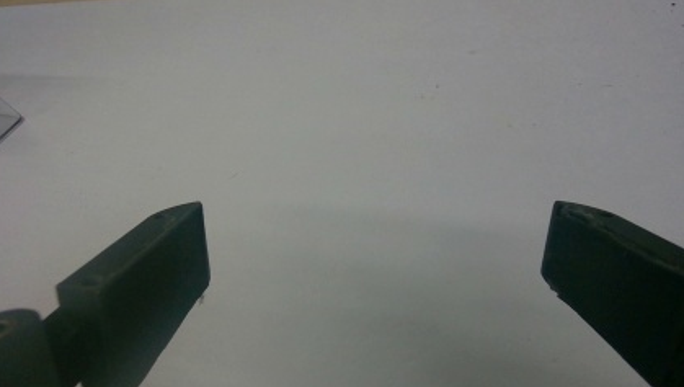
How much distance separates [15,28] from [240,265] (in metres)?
0.455

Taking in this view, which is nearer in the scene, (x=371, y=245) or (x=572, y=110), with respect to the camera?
(x=371, y=245)

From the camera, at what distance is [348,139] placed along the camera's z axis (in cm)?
20.1

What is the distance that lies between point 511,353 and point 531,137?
10.7cm

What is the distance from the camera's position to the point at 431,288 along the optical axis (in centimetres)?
14.5

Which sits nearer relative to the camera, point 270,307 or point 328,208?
point 270,307

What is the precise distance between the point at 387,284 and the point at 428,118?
100mm

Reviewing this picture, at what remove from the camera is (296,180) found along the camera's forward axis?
0.190 metres

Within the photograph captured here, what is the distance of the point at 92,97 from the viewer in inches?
10.95

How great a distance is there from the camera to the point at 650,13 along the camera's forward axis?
0.219 metres

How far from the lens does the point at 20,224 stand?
209 millimetres

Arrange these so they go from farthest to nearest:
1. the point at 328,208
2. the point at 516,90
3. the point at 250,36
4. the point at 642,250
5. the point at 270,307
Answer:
the point at 250,36
the point at 516,90
the point at 328,208
the point at 270,307
the point at 642,250

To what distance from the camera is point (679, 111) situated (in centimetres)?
17.4

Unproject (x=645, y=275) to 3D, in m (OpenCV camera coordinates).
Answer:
(0.055, 0.015, 0.064)

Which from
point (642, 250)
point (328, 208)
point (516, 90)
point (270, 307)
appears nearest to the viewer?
point (642, 250)

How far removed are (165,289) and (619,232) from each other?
9.4 centimetres

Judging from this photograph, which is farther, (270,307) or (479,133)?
(479,133)

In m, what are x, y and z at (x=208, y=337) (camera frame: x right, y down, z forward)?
(-0.056, 0.061, 0.149)

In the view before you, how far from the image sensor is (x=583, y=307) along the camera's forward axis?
8.0cm

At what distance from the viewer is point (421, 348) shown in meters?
0.132

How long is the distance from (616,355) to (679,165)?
0.095m

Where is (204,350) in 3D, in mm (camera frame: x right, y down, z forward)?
(-57, 65, 146)

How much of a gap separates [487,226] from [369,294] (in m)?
0.060
